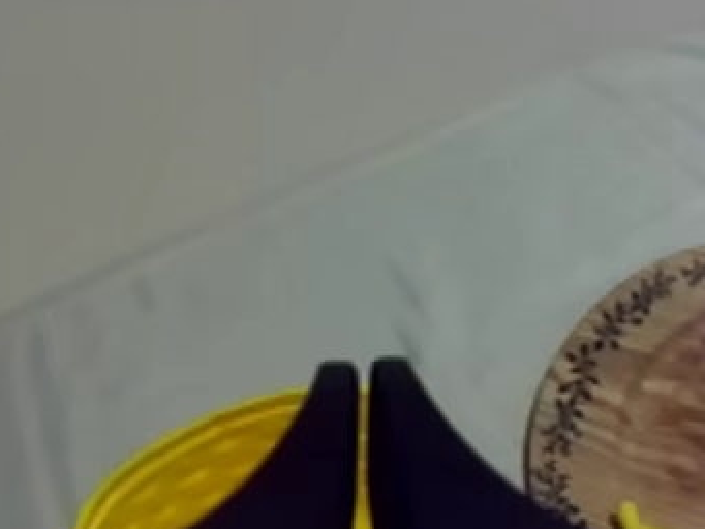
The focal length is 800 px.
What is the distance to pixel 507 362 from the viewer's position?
1.713ft

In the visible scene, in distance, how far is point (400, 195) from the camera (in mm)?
649

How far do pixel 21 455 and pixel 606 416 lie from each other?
16.07 inches

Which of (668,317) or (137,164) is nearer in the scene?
(668,317)

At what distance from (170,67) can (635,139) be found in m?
0.382

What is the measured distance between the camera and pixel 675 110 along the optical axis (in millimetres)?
654

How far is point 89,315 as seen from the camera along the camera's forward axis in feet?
2.049

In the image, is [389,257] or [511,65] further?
[511,65]

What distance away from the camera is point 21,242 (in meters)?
0.606

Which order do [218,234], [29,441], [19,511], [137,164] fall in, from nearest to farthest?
[19,511] → [29,441] → [137,164] → [218,234]

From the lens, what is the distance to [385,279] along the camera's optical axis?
1.936ft

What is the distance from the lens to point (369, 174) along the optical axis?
2.207 feet

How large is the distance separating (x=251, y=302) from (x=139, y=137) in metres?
0.153

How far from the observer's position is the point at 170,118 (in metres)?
0.595

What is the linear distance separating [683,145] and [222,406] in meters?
0.423

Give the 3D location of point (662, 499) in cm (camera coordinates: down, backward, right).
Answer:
(14.0, -43.4, 18.3)

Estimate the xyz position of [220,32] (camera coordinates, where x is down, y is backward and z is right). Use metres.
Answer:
(-0.172, -0.569, -0.098)

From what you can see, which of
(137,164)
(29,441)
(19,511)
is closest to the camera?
(19,511)

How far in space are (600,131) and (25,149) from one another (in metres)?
0.468

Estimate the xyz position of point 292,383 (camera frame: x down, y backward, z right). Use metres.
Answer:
(0.081, -0.544, -0.041)

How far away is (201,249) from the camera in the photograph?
0.650m

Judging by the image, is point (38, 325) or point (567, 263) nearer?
point (567, 263)

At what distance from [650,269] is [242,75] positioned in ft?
1.095
